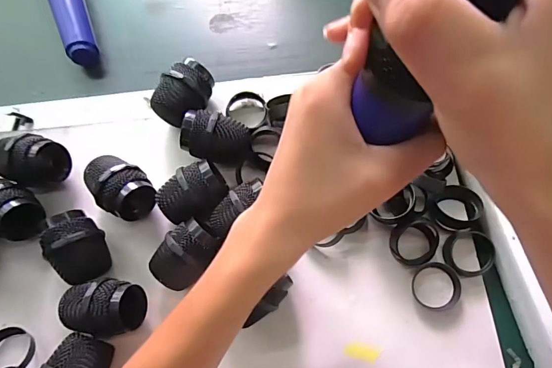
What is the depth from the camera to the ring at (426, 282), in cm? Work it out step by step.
Opposite edges: (410, 286), (461, 286)
Real span parallel to the image plane ≈ 4.7 cm
Apparent span = 461 − 410 = 51 px
Focal length ≈ 380 px
Depth = focal length × real span ÷ apparent span = 380 × 4.7 ÷ 51 = 35.0 cm
